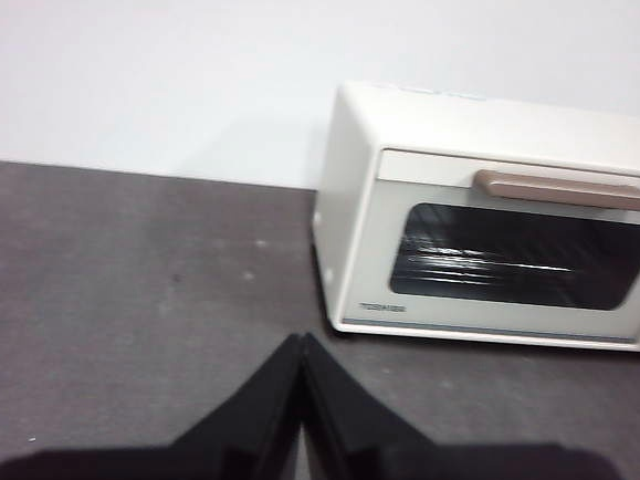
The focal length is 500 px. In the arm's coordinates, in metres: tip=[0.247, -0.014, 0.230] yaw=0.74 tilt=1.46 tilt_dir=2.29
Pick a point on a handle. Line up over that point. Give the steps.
Handle: at (499, 184)
Where the gripper would land: below the picture
Error right in the picture ~ 0.145 m
Error up in the picture ~ 0.242 m
Picture right, in the arm's axes = (cos(yaw), sin(yaw)) = (cos(0.74), sin(0.74)) = (0.738, 0.674)
Picture up, in the arm's axes = (-sin(yaw), cos(yaw)) = (-0.674, 0.738)
Move = error right * picture right + error up * picture up = 0.145 * (0.738, 0.674) + 0.242 * (-0.674, 0.738) = (-0.056, 0.276) m
Target = tip + move = (0.247, -0.014) + (-0.056, 0.276) = (0.191, 0.262) m
Distance to move = sqrt((-0.056)**2 + 0.276**2) = 0.282 m
Lined up before the move (within 0.02 m)? 0.282 >= 0.02, so no
